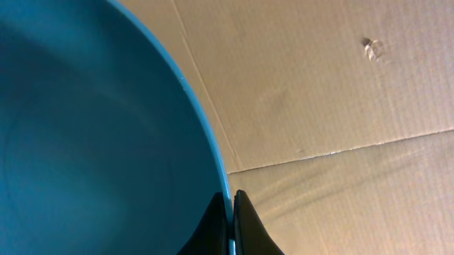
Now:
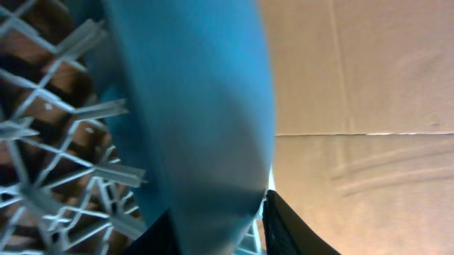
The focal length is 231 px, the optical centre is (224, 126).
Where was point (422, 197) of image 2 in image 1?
[313, 218]
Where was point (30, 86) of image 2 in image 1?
out of view
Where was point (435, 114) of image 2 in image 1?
[299, 142]
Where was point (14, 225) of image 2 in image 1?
out of view
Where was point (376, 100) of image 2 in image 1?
[252, 136]
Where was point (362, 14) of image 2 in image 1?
[217, 61]
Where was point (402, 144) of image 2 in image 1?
[284, 172]
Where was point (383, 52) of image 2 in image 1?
[244, 93]
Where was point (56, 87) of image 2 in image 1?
out of view
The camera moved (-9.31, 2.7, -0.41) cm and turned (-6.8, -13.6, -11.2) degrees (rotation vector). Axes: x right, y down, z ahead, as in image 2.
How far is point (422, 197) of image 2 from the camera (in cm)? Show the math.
Match in image 1: (313, 218)
Lens distortion: small
With the camera's turn undone = (313, 218) rotated by (6.8, 13.6, 11.2) degrees = (358, 218)
Shift in x = 358 − 422 = -64 px
Pixels from centre = 358 − 224 = 134 px
Depth = (focal length × move right − pixels from centre × move ahead) ÷ shift = (231 × (-9.31) − 134 × (-0.41)) ÷ (-64) = (-2150.61 − (-54.94)) ÷ (-64) = -2095.67 ÷ (-64) = 32.7 cm
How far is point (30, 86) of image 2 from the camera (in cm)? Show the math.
Match in image 1: out of view, so can't triangulate
Estimated depth ≈ 18.2 cm
